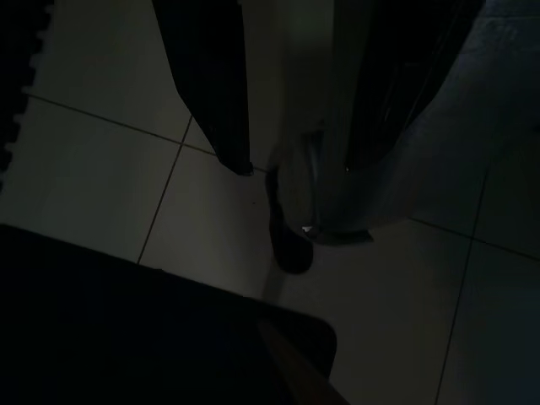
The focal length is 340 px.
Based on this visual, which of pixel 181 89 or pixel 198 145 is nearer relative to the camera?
pixel 181 89

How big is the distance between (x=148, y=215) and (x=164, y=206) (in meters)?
0.034

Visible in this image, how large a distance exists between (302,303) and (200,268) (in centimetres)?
19.5

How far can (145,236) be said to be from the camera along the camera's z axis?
61.3 cm

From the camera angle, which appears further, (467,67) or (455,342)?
(455,342)

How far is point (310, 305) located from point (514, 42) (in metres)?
0.550

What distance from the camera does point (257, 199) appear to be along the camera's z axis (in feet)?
2.038

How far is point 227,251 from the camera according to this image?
2.010 ft

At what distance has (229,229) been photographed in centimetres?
61.6

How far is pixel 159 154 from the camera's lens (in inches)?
24.68

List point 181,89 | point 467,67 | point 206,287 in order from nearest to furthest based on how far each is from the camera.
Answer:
point 181,89
point 467,67
point 206,287

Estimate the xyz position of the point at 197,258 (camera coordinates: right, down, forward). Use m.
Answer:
(-0.132, 0.090, 0.611)

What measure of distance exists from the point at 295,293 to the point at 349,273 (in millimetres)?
106

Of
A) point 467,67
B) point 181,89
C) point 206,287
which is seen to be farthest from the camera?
point 206,287

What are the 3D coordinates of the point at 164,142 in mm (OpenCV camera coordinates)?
(-198, -126, 629)

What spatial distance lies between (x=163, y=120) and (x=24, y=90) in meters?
0.267

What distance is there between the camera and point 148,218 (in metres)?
0.616

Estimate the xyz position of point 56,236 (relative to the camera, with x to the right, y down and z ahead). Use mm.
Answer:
(-390, 50, 605)

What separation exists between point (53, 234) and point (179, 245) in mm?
230

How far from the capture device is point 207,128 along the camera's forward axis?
0.087 metres

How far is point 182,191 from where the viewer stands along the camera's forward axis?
621 mm

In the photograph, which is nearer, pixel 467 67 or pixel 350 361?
pixel 467 67

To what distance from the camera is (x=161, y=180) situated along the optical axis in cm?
62.2
